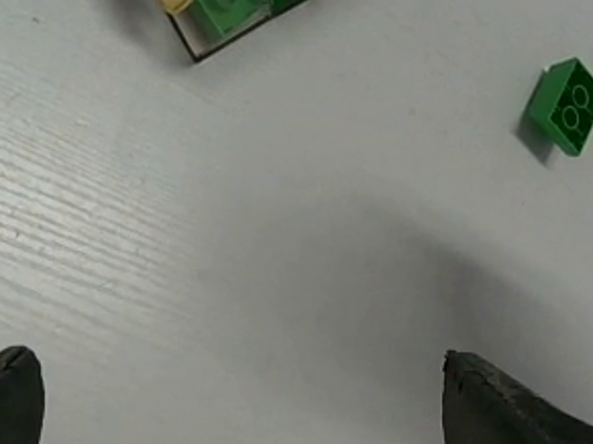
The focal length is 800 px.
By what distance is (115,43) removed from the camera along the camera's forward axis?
337mm

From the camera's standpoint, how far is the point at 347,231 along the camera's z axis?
390 mm

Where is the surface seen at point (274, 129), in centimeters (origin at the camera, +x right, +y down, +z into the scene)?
(-1.1, -4.2, 37.4)

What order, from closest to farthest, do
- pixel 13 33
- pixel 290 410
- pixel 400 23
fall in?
pixel 13 33 → pixel 290 410 → pixel 400 23

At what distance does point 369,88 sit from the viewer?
1.340ft

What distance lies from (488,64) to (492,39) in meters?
0.015

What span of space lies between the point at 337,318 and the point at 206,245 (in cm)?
7.6

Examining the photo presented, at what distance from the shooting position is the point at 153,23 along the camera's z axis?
1.140ft

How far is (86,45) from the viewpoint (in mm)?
330

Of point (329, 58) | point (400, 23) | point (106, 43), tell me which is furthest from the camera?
point (400, 23)

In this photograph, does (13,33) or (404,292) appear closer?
(13,33)

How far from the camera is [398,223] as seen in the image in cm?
40.8

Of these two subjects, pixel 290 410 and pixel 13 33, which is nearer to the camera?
pixel 13 33

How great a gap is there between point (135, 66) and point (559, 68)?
0.252 metres

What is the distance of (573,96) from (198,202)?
0.236 m

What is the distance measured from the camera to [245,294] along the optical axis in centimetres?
35.5

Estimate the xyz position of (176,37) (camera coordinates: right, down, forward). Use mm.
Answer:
(-52, -80, 352)

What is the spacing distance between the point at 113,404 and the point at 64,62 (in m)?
0.139

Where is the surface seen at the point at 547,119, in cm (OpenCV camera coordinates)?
(13.7, -5.6, 44.6)

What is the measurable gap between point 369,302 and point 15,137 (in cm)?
18.2

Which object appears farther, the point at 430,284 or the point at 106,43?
the point at 430,284

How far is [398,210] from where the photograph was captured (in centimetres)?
40.9

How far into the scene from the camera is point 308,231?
1.238ft
